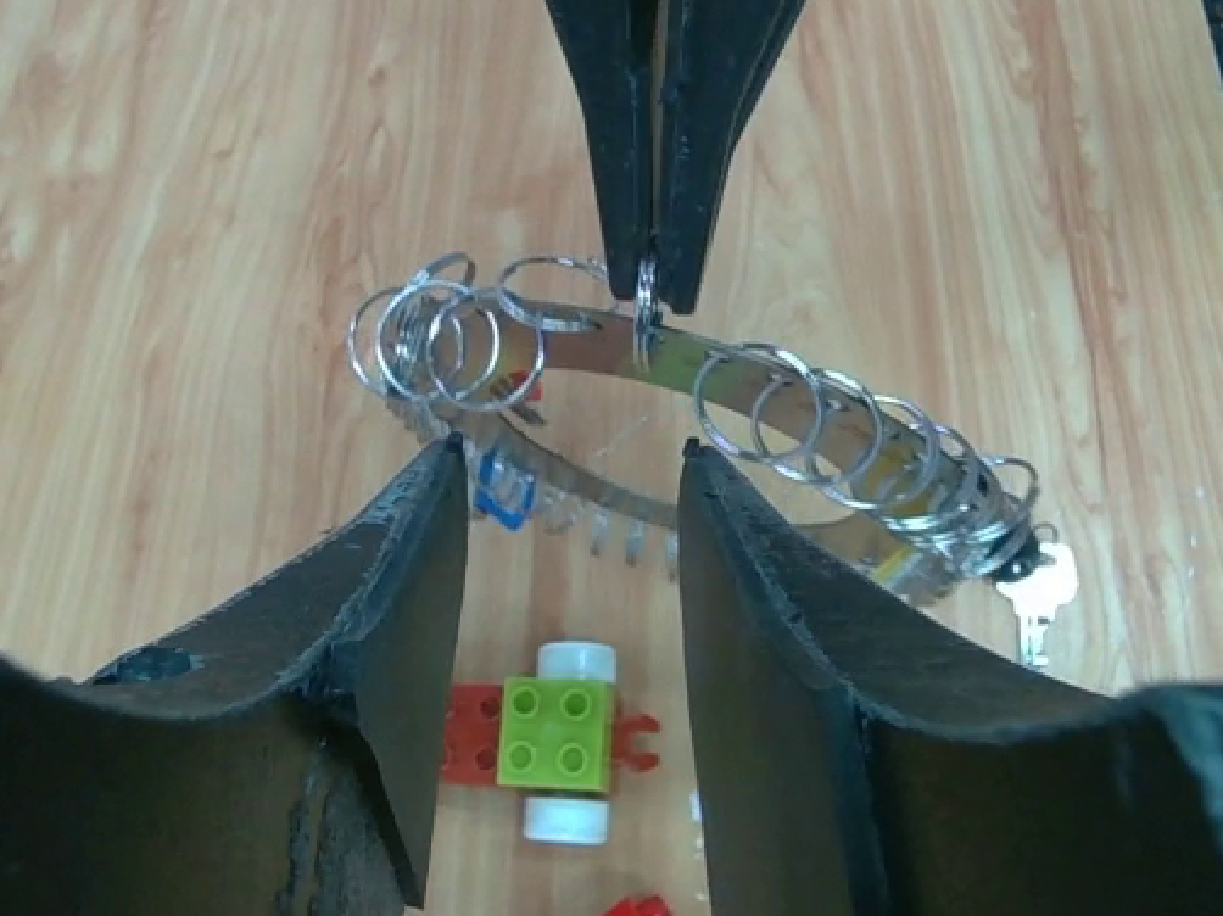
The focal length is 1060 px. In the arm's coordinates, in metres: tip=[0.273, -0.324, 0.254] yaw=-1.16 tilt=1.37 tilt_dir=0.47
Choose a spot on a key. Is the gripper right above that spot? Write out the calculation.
Key: at (1039, 593)
Where the gripper would land: (743, 709)
Offset right in the image: about 0.102 m
Offset up in the image: about 0.035 m
Image right, in the arm's axes = (cos(yaw), sin(yaw)) = (cos(-1.16), sin(-1.16)) = (0.399, -0.917)
Image up, in the arm's axes = (-sin(yaw), cos(yaw)) = (0.917, 0.399)
Move = offset right * image right + offset up * image up = 0.102 * (0.399, -0.917) + 0.035 * (0.917, 0.399) = (0.073, -0.080) m
Target = tip + move = (0.273, -0.324) + (0.073, -0.080) = (0.346, -0.404) m
Length of the move = sqrt(0.073^2 + (-0.080)^2) = 0.108 m
Lined up (within 0.02 m)? 0.108 >= 0.02, so no
